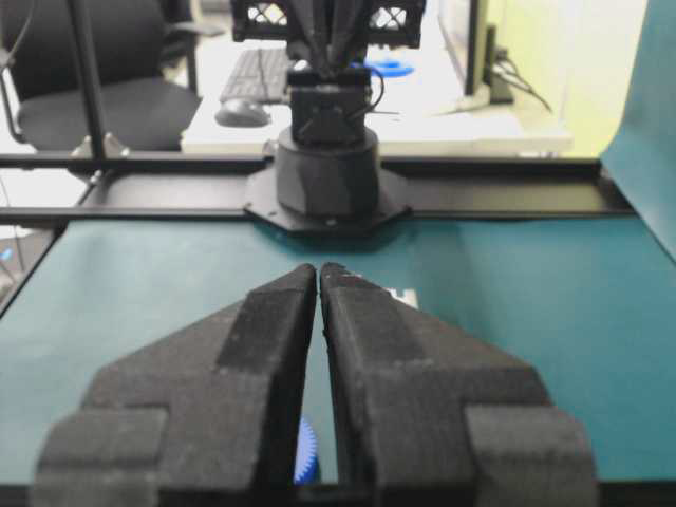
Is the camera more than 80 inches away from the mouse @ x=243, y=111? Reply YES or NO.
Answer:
NO.
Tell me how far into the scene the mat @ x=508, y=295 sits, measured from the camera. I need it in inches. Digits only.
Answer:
23.5
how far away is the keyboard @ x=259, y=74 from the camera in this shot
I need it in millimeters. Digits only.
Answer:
1254
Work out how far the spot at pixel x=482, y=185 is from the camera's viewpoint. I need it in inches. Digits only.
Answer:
31.0
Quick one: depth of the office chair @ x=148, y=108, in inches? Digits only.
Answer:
68.6
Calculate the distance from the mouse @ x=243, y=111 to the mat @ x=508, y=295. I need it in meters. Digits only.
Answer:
0.587
